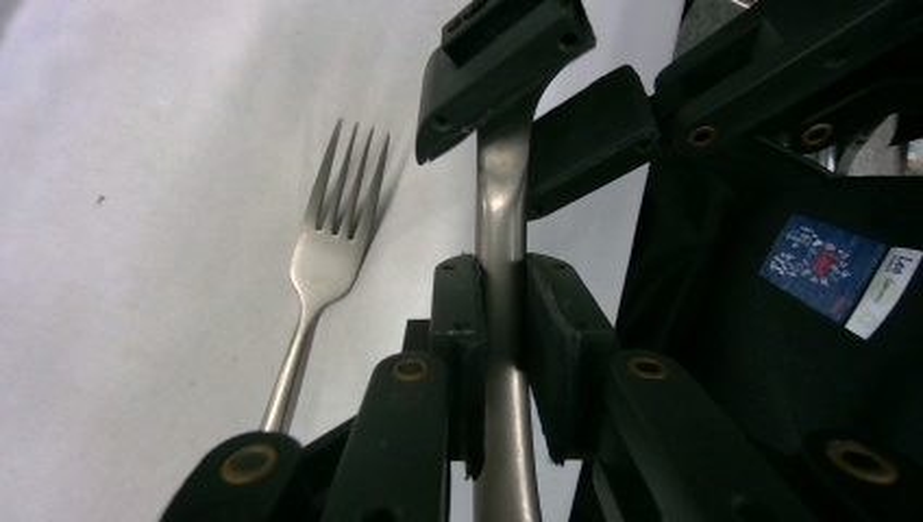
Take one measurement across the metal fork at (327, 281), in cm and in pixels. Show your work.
Physical size: about 2.1 cm
Edge pixels: (290, 271), (349, 288)
Size in the image = sqrt((349 - 290)^2 + (288 - 271)^2) = 61 px
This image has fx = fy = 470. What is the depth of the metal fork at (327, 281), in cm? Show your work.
Depth = focal length * physical size / size in the image = 470 * 2.1 / 61 = 16.2 cm
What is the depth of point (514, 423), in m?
0.091
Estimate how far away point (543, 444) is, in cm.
18.0
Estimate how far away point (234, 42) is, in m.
0.172
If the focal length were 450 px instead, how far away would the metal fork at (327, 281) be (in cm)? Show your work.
Depth = focal length * physical size / size in the image = 450 * 2.1 / 61 = 15.5 cm
